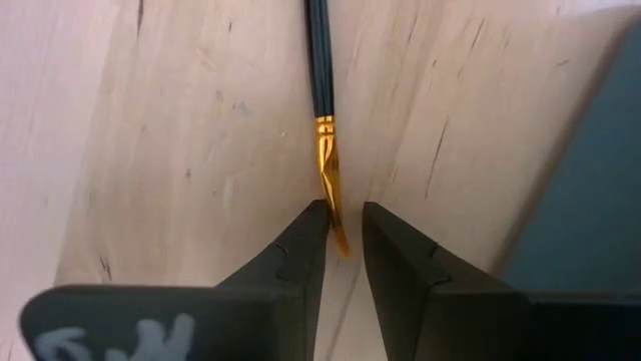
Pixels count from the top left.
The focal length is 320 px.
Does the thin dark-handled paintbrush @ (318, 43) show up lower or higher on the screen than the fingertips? higher
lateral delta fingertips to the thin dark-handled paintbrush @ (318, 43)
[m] 0.010 to the left
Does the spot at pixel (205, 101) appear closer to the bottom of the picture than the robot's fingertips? no
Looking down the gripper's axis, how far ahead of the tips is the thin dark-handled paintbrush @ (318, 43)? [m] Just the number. 0.008
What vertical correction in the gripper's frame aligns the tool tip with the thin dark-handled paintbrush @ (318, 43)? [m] 0.060 up
